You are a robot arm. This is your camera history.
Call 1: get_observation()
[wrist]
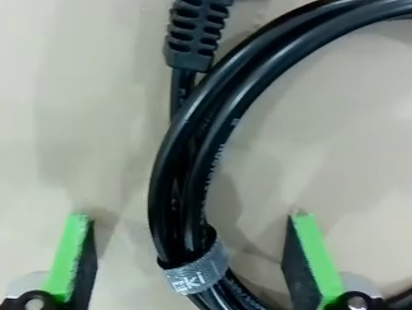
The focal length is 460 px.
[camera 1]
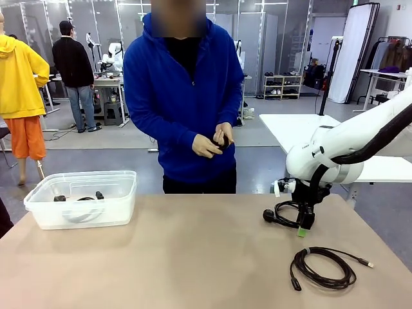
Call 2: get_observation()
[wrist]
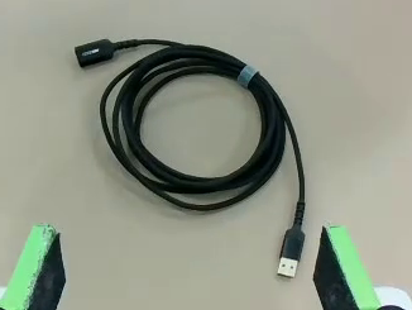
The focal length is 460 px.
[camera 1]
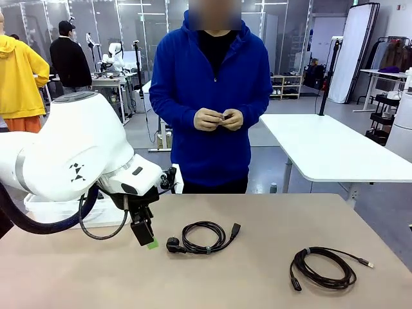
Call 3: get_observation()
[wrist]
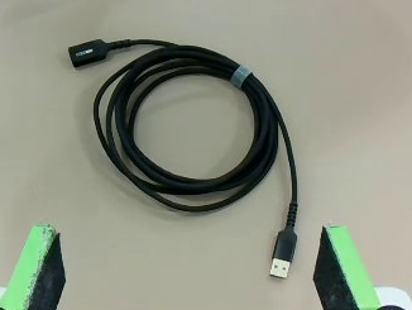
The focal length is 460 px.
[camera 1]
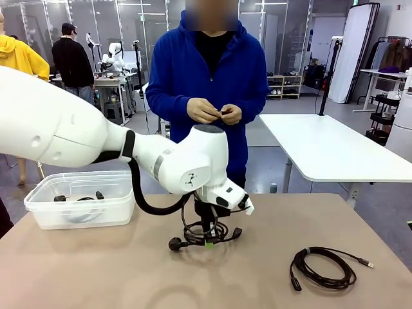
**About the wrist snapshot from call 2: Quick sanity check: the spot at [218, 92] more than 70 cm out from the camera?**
no

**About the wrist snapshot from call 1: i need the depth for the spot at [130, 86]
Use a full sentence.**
Along the camera's viewing axis, the spot at [130, 86] is 13.4 cm out.

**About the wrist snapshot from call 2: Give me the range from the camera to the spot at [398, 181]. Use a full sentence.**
The spot at [398, 181] sits 37.1 cm from the camera.

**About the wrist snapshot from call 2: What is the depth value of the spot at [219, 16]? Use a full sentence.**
The spot at [219, 16] sits 42.9 cm from the camera.

